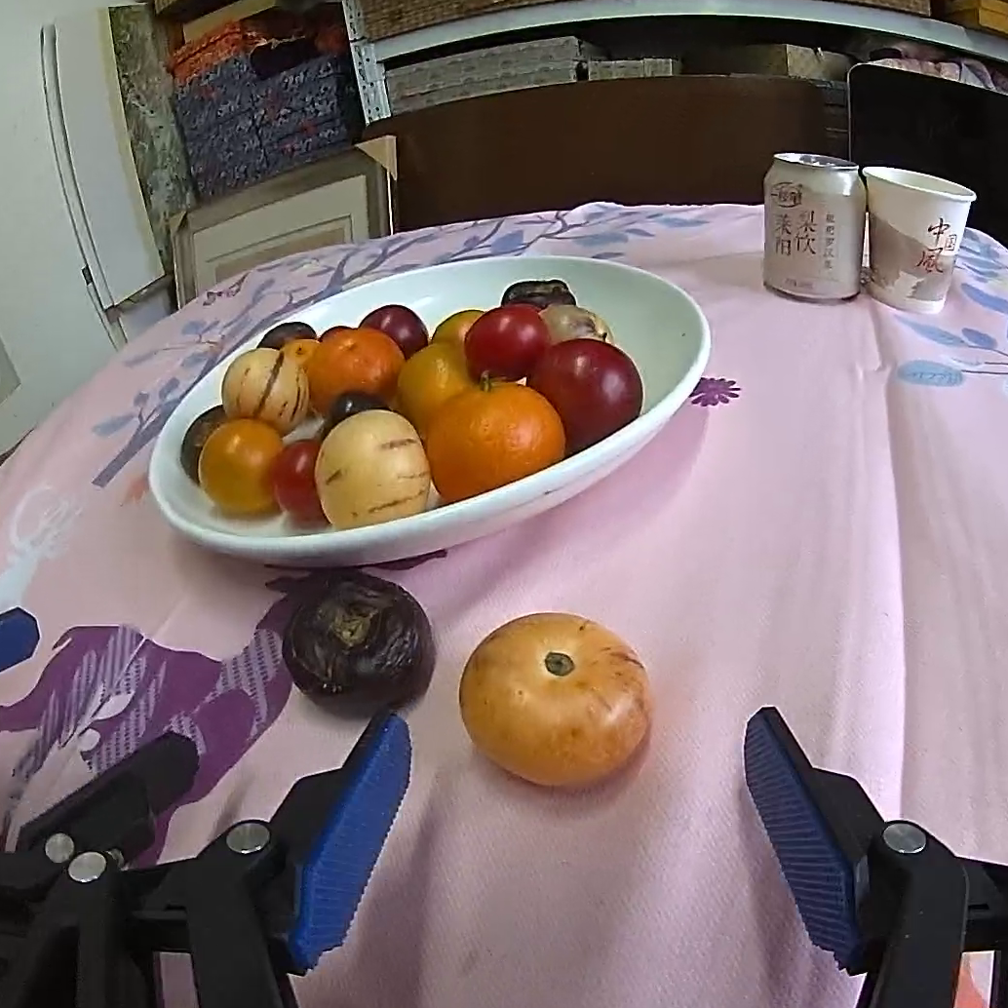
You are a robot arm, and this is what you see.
With respect to the plate located at (665, 332), the small red fruit located at (503, 346) is positioned to the left in the frame.
the plate located at (665, 332) is the destination; in depth from the camera, the tan-orange round fruit located at (552, 693) goes farther
Relative to the tan-orange round fruit located at (552, 693), the small red fruit located at (503, 346) in camera depth is farther.
To reach the plate located at (665, 332), the orange fruit located at (497, 434) would have to move horizontally in the image, toward the right.
